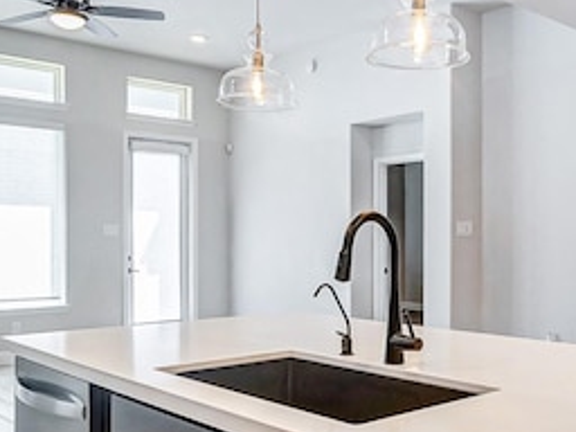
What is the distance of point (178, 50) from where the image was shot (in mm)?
7581

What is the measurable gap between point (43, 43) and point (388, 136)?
3.49 m

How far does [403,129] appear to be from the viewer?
6.45 metres

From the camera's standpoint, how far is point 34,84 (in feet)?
24.0

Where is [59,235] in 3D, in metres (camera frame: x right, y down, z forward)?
(-2.23, 0.22, 7.34)

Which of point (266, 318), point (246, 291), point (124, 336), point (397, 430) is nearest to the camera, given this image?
point (397, 430)

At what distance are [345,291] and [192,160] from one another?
2.51m

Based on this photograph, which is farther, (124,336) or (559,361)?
(124,336)

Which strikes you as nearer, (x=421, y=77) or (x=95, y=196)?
(x=421, y=77)

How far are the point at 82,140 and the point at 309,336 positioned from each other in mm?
5699

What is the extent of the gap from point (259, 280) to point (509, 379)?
6358mm

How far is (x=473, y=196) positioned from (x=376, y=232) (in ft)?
4.47

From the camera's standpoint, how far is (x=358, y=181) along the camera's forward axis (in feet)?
21.8

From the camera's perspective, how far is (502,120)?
221 inches

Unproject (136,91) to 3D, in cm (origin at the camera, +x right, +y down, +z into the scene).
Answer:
(-159, -134, 795)

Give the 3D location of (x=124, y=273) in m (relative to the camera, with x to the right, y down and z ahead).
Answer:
(-1.69, 0.64, 7.67)

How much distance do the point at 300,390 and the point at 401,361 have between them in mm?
390

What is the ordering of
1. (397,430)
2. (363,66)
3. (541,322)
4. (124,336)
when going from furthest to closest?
(363,66)
(541,322)
(124,336)
(397,430)

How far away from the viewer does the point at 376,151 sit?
6.70m

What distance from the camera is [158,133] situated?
794 centimetres

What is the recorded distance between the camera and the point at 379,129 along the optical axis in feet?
22.0

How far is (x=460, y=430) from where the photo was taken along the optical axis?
3.56 ft

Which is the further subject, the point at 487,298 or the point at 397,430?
the point at 487,298
